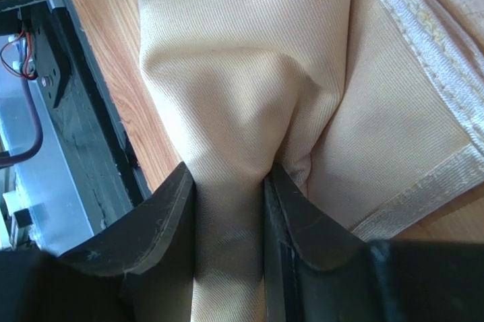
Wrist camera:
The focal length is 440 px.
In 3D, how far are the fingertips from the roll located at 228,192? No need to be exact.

3 cm, roughly.

